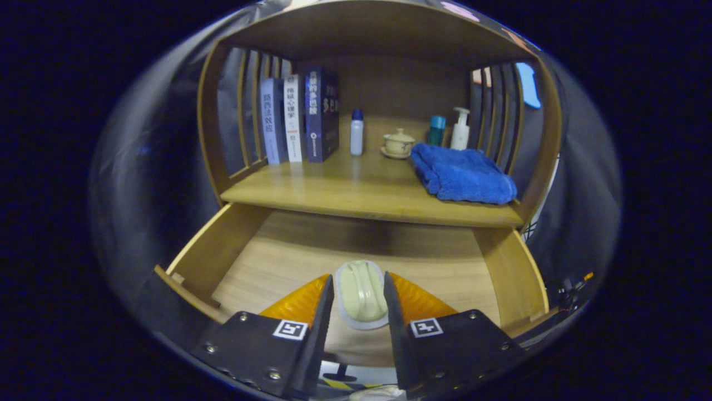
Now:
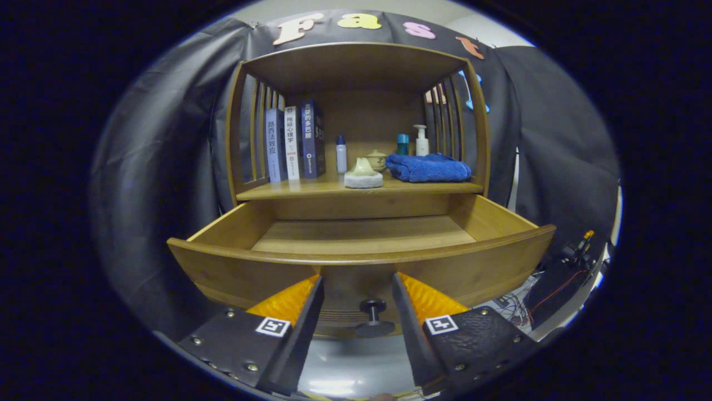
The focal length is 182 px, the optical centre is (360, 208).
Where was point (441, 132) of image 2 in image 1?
[489, 123]
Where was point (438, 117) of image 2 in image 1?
[487, 102]
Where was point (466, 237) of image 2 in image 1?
[483, 269]
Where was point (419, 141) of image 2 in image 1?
[458, 128]
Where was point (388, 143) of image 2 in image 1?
[418, 122]
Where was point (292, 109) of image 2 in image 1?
[294, 78]
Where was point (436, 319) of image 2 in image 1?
on the gripper
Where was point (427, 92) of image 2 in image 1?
[476, 71]
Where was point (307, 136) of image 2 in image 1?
[311, 111]
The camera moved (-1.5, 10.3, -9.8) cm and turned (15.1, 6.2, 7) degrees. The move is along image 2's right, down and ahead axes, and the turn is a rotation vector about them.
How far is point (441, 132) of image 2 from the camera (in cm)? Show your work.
Match in image 1: (489, 123)
Lens distortion: too large to triangulate
Depth ≈ 49.0 cm
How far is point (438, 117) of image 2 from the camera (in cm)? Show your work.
Match in image 1: (487, 102)
Lens distortion: too large to triangulate
Depth ≈ 48.7 cm
